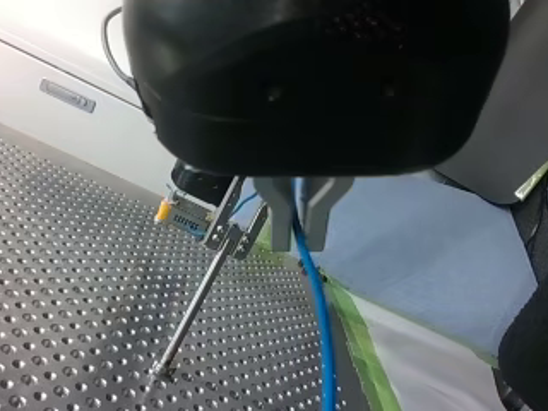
depth difference (the spot at (355, 223) farther than the spot at (59, 314)) (centimeters): 72
the thin clip-topped post at (204, 286)/the spot at (225, 285) farther from lens: spot at (225, 285)
3D distance between the spot at (538, 377) and the thin clip-topped post at (204, 286) (centimeters): 60
the spot at (538, 377) depth from viewpoint (centimeters): 75
